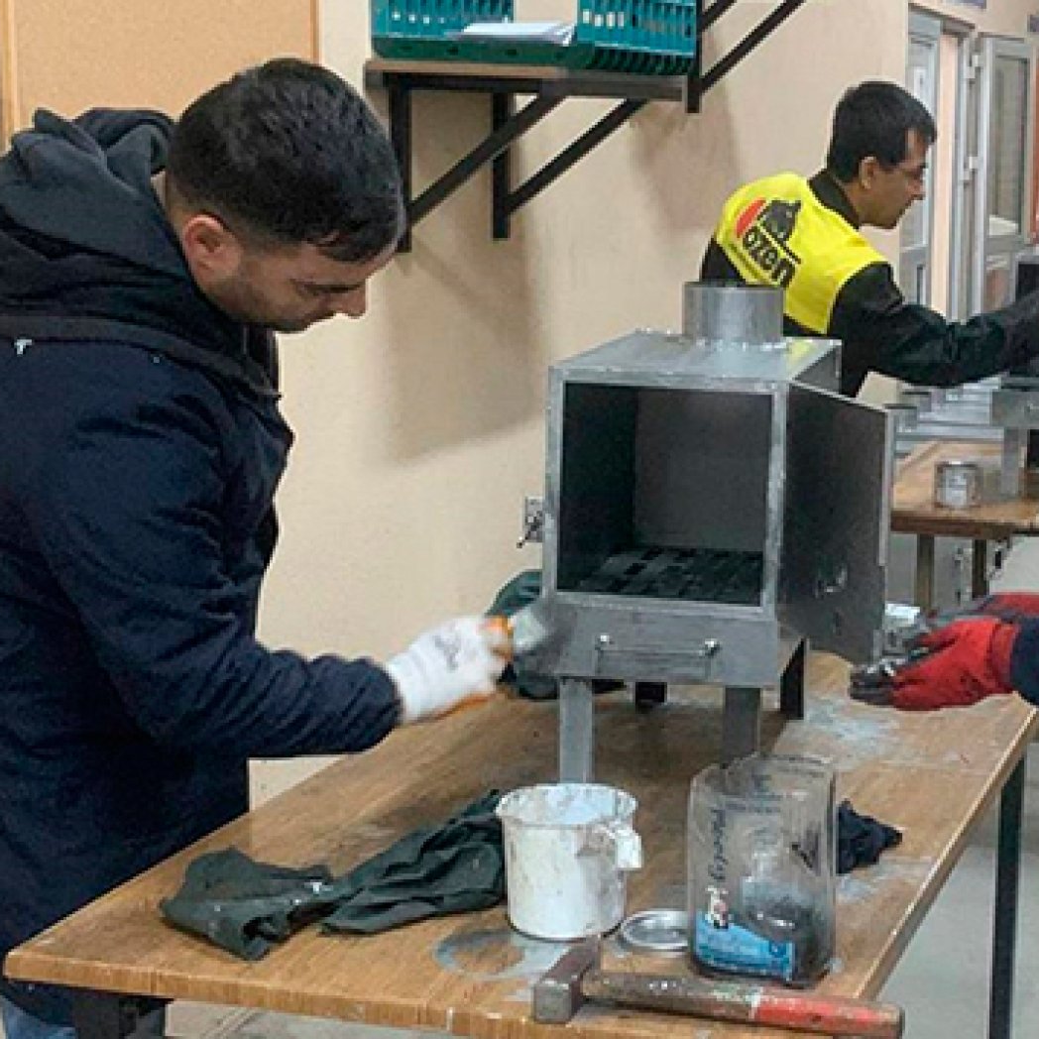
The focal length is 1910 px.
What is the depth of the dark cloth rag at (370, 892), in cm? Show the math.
Endpoints: (163, 921), (503, 846)
Physical size ~ 27.9 cm
Size in the image = sqrt((503 - 163)**2 + (921 - 846)**2) = 348 px
Distance from the camera = focal length * physical size / size in the image = 1910 * 27.9 / 348 = 153.1 cm
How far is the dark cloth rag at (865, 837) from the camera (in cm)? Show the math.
Endpoints: (846, 800), (845, 874)
Physical size ~ 6.5 cm
Size in the image = sqrt((846 - 845)**2 + (874 - 800)**2) = 74 px
Distance from the camera = focal length * physical size / size in the image = 1910 * 6.5 / 74 = 167.8 cm
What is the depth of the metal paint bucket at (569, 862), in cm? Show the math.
Endpoints: (569, 783), (569, 942)
Physical size ~ 12.4 cm
Size in the image = 942 - 783 = 159 px
Distance from the camera = focal length * physical size / size in the image = 1910 * 12.4 / 159 = 149.0 cm
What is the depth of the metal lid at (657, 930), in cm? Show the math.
Endpoints: (617, 931), (686, 931)
Physical size ~ 5.5 cm
Size in the image = 686 - 617 = 69 px
Distance from the camera = focal length * physical size / size in the image = 1910 * 5.5 / 69 = 152.2 cm
